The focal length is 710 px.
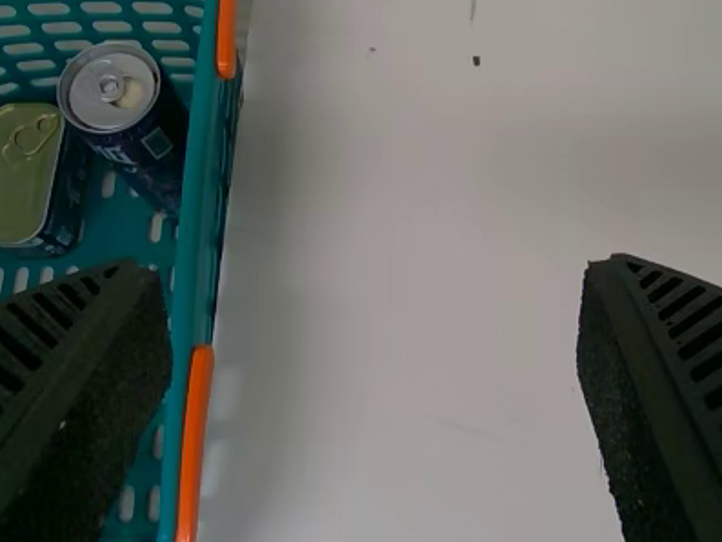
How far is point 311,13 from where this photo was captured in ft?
1.296

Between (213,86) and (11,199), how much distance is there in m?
0.232

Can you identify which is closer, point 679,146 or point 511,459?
point 511,459

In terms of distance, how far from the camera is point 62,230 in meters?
0.493

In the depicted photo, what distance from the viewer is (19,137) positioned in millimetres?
493

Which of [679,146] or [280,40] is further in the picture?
[280,40]

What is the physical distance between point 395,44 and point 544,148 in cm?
10.1

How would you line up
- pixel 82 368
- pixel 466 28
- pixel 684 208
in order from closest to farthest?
1. pixel 82 368
2. pixel 684 208
3. pixel 466 28

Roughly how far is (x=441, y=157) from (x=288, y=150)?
8.1cm

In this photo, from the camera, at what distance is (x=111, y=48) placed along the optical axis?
0.383 meters

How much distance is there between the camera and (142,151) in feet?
1.291

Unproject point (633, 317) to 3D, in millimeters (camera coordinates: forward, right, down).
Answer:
(98, 39, 7)

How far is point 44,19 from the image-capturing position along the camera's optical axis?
46.5cm

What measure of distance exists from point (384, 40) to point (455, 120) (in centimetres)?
6.3

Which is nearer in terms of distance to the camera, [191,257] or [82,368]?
[82,368]

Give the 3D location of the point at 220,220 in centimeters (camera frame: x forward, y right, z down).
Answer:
(36.5, -7.0, -2.6)

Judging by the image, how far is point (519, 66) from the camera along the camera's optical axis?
0.377 meters

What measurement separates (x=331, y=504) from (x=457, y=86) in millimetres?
220

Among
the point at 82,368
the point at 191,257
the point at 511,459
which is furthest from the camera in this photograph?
the point at 511,459

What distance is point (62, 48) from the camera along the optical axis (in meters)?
0.492

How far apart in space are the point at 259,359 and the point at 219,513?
7.0 cm

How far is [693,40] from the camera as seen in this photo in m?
0.374

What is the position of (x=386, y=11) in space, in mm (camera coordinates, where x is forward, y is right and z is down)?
(392, 14, -147)
